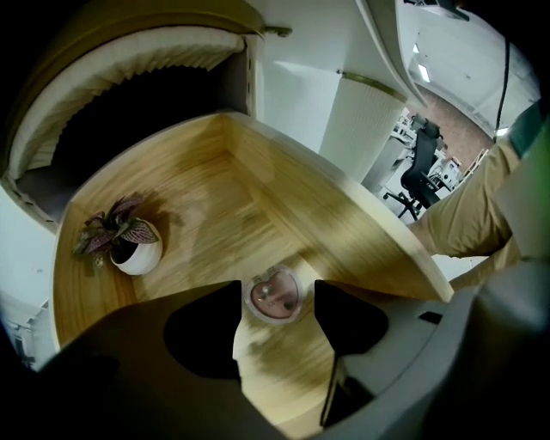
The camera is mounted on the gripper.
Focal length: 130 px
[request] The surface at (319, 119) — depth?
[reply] 18.4 in
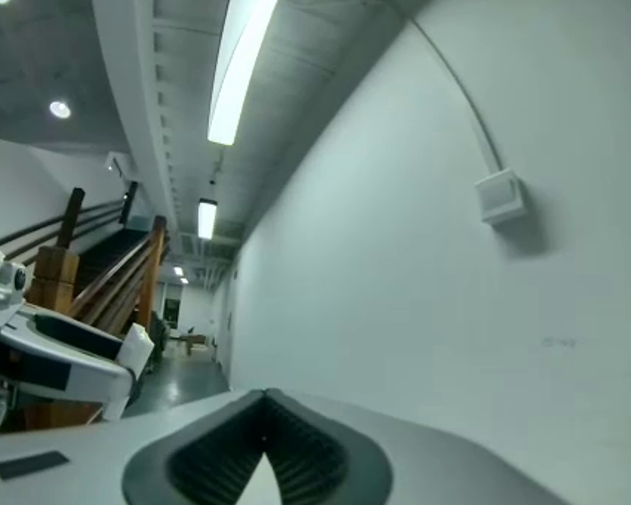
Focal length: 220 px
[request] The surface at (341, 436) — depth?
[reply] 2.4 in
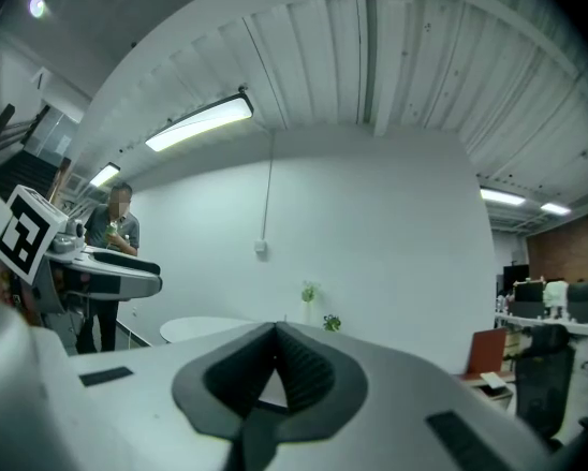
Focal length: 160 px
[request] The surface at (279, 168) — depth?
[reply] 55.8 in
